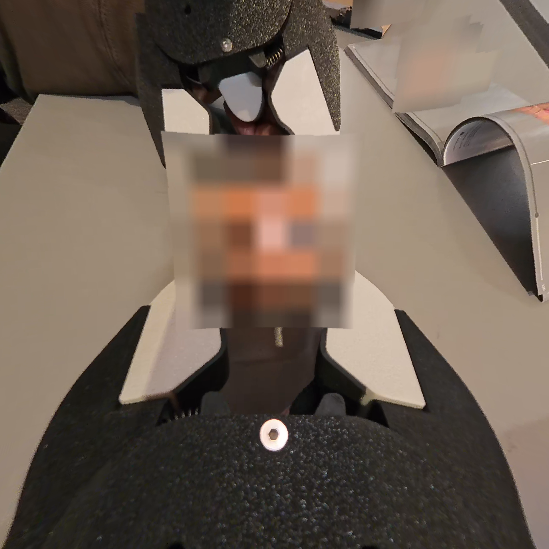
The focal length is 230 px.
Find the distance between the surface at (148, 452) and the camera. Close to 1.8 inches.
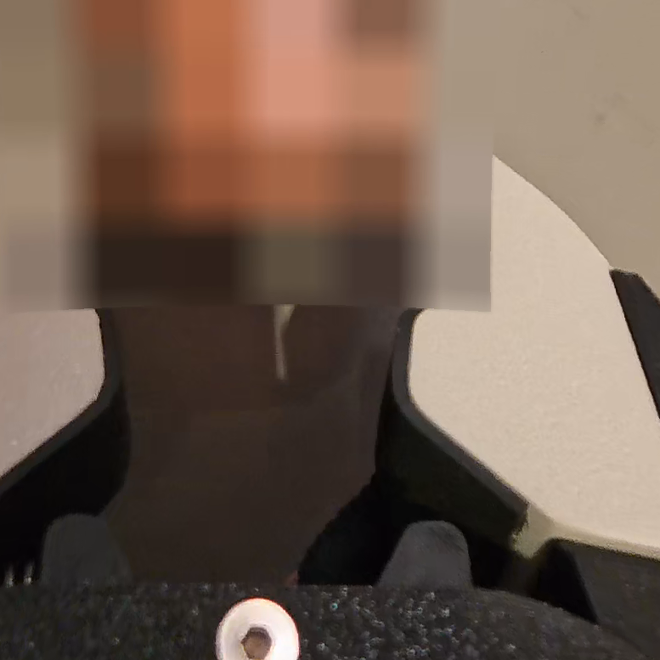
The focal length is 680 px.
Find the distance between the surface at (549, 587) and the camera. Close to 2.9 inches.
